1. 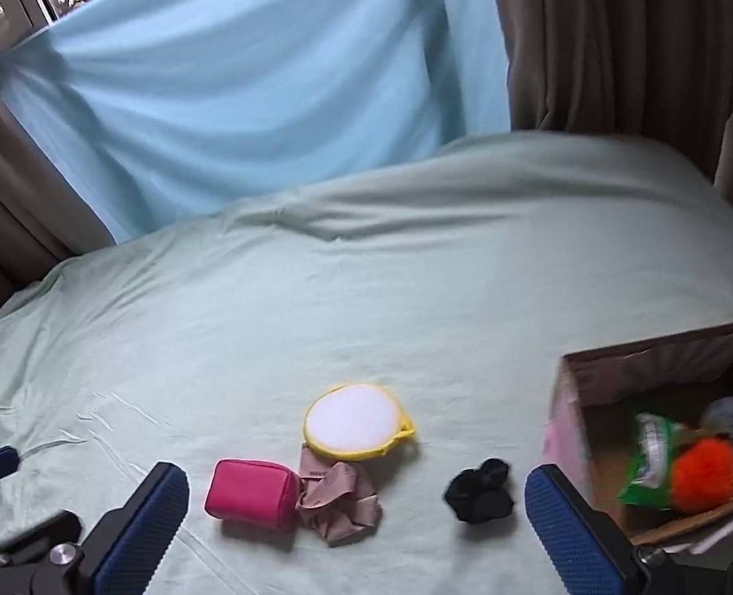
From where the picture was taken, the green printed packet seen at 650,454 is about 277 millimeters away.
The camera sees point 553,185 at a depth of 590 millimeters.
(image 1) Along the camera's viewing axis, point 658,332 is 394 millimeters out.
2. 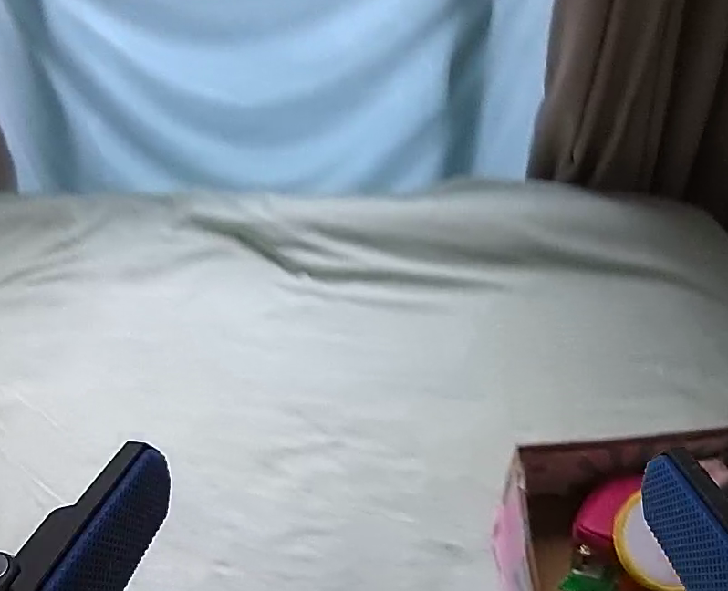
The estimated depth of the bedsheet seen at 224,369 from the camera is 690 millimeters.
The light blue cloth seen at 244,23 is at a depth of 966 millimeters.
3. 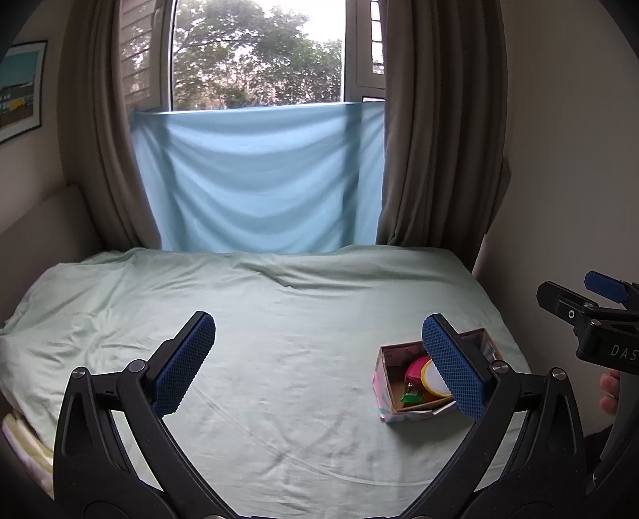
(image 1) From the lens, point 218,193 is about 1039 millimeters away.
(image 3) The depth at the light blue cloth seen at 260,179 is 1093 millimeters.
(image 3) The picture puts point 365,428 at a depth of 442 millimeters.
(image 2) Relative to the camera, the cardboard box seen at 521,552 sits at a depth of 435 millimeters.
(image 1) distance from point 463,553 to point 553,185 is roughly 548 millimeters
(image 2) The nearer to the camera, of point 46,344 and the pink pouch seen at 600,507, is the pink pouch seen at 600,507.
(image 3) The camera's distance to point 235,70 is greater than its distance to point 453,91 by 138 millimeters.
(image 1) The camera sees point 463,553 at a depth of 301 millimeters.
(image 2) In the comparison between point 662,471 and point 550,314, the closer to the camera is point 662,471.
